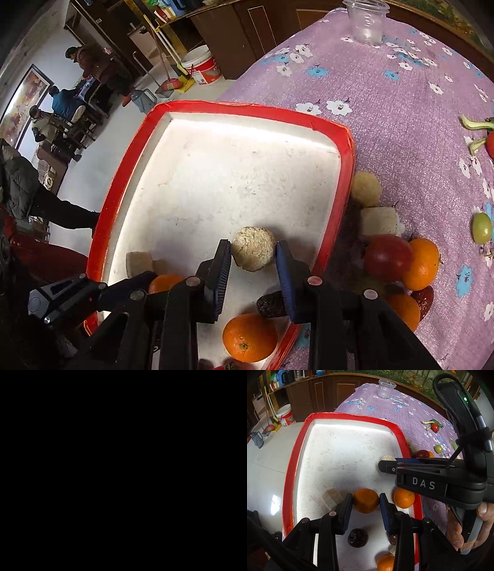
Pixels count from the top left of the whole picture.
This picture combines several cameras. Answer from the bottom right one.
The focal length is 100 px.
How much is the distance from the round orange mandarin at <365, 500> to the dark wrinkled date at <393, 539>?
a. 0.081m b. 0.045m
a
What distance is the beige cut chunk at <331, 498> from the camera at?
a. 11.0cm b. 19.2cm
a
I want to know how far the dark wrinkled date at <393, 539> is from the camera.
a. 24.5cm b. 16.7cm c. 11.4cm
c
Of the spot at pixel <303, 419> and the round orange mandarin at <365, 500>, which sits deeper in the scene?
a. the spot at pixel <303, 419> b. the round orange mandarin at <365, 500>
a
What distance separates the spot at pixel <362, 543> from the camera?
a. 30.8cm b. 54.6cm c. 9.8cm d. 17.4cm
c
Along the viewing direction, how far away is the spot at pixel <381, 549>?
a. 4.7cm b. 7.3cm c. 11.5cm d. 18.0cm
c
